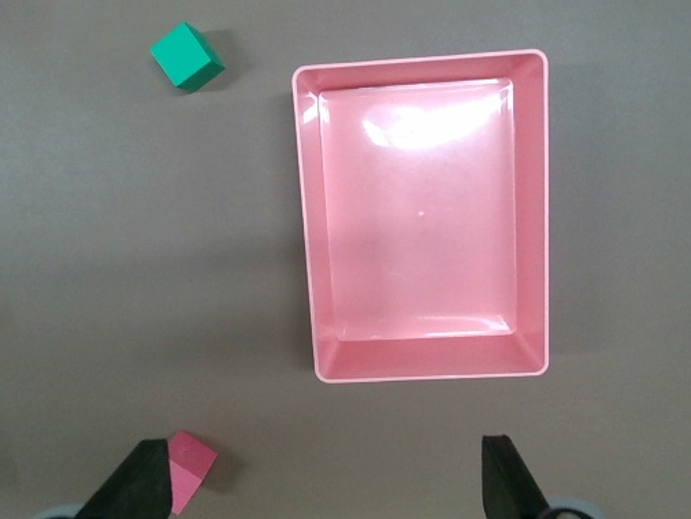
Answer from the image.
Estimate the camera's range to the green cube at pixel (185, 58). Measure in cm. 55.9
How far from the camera would you say the red cube at pixel (185, 466) is (cm)? 64.9
Does the pink tray at pixel (534, 217) sit beyond the 100 cm mark from the camera? nope
i need the depth for the spot at pixel (96, 103)
Measure in cm. 62.6
distance from the green cube at pixel (185, 58) to the red cube at pixel (185, 466) (cm)? 47.3
